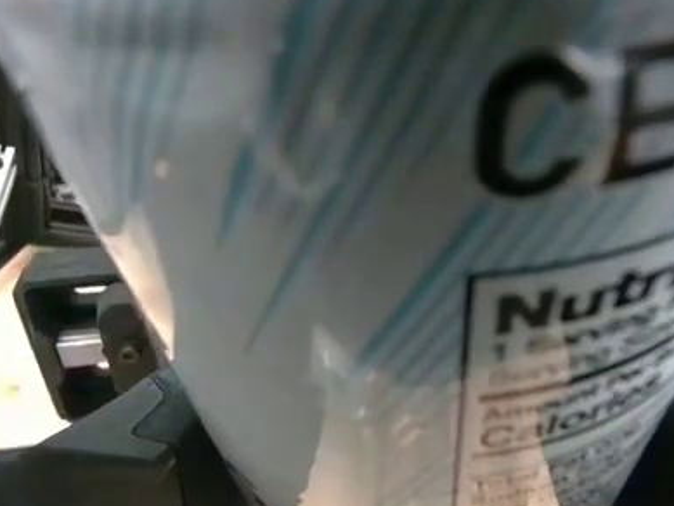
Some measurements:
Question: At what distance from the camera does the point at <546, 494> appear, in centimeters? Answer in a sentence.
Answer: The distance between the camera and the point at <546, 494> comes out to 6.4 cm.

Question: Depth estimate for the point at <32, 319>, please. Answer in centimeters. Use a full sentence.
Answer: The camera sees the point at <32, 319> at a depth of 15.9 cm.

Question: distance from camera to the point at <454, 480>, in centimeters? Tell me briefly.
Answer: The depth of the point at <454, 480> is 6.0 cm.

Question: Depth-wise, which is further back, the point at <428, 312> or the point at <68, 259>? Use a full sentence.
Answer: Comparing the point at <428, 312> with the point at <68, 259>, the object at greater depth is the point at <68, 259>.

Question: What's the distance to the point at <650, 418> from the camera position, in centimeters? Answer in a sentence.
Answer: The distance between the camera and the point at <650, 418> comes out to 6.3 cm.

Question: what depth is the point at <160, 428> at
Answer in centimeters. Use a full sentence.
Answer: From the viewpoint of this photo, the point at <160, 428> is 6.4 cm away.

